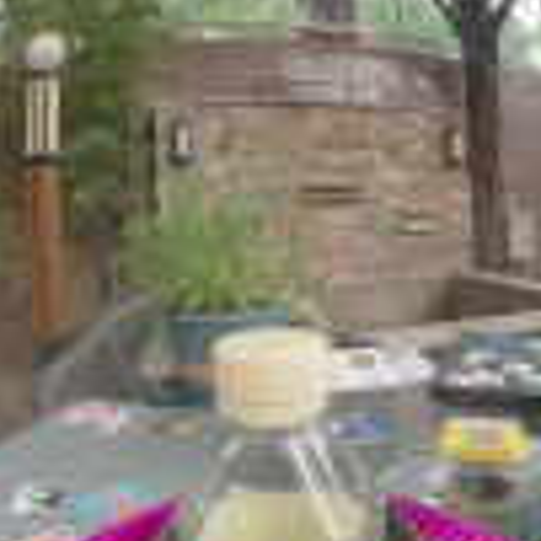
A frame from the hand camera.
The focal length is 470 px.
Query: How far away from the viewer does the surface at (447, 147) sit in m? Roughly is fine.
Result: Its depth is about 3.6 m.
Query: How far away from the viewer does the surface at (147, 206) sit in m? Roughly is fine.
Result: Its depth is about 3.0 m.
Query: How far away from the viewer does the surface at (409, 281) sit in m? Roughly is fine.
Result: Its depth is about 3.6 m.
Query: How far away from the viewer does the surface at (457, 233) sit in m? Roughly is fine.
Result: Its depth is about 3.7 m.
